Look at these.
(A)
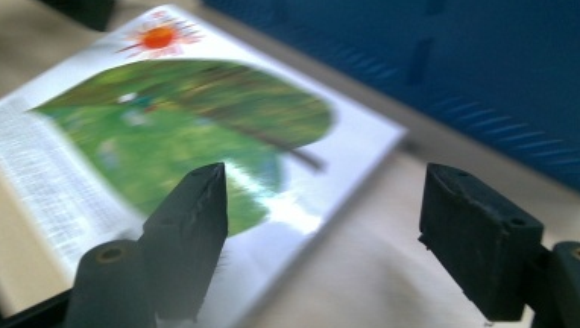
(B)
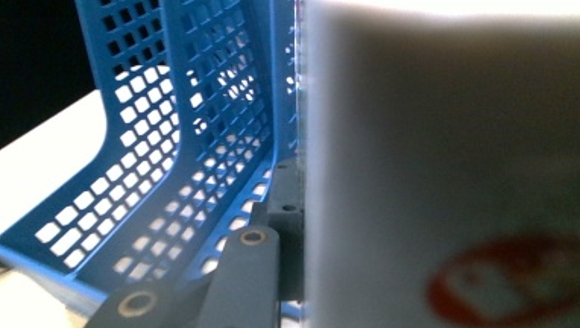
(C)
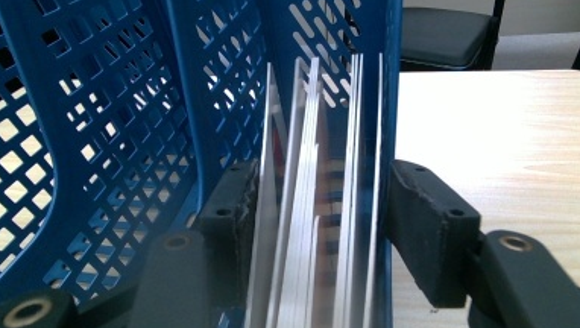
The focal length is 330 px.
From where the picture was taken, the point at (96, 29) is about 19.5 cm away.
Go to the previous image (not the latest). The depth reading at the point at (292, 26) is 21.3 cm.
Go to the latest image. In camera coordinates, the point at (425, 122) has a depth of 33.5 cm.
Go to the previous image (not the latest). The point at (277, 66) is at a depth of 21.0 cm.
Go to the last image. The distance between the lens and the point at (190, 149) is 30.3 cm.
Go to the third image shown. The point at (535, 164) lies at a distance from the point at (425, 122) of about 10.2 cm.
